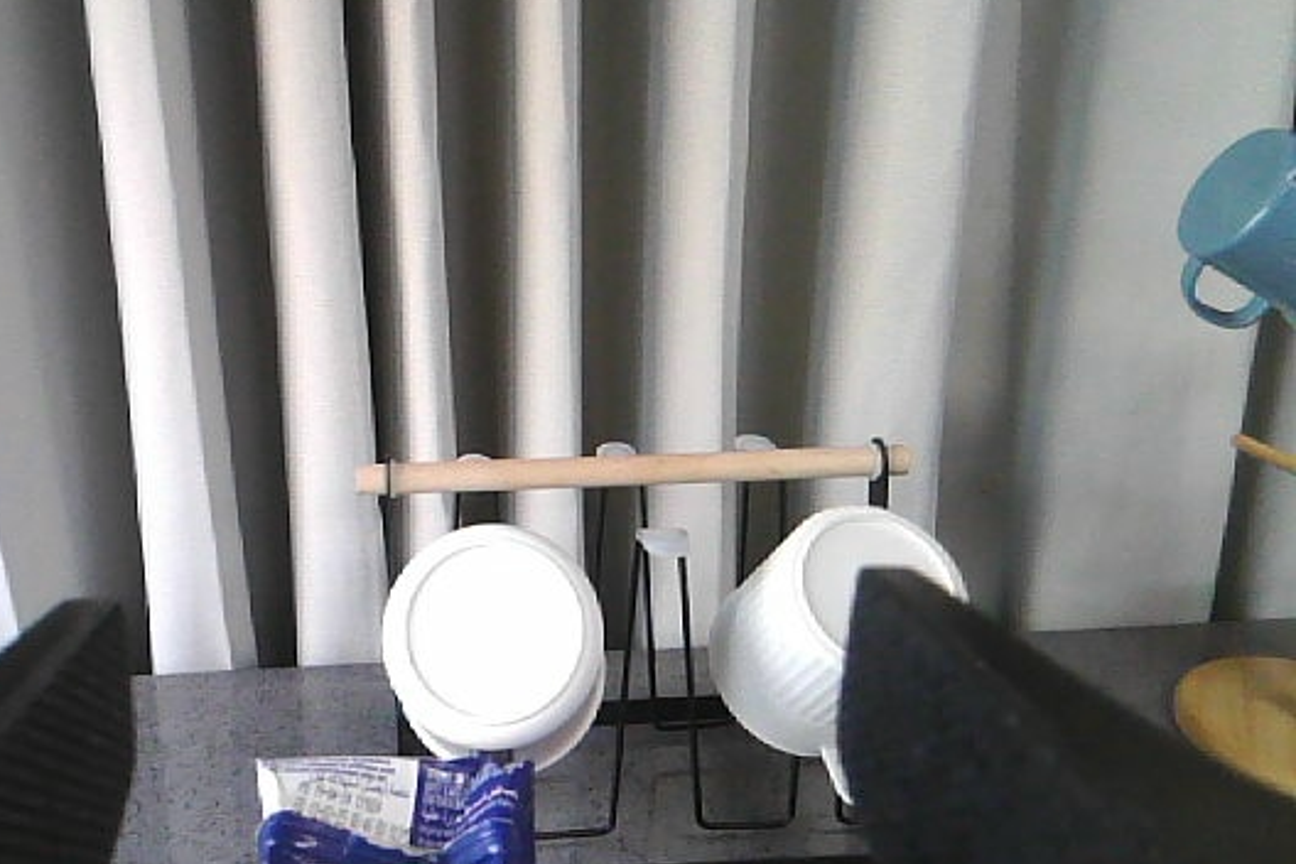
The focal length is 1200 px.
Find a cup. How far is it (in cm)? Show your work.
Location: (1238, 212)
Edges: (1237, 141), (1237, 325)
Size in the image = 325 - 141 = 184 px
Real size ~ 8.6 cm
Distance = focal length * real size / size in the image = 1200 * 8.6 / 184 = 56.1 cm
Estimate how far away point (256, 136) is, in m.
0.64
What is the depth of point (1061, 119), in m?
0.66
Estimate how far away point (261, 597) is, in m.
0.71
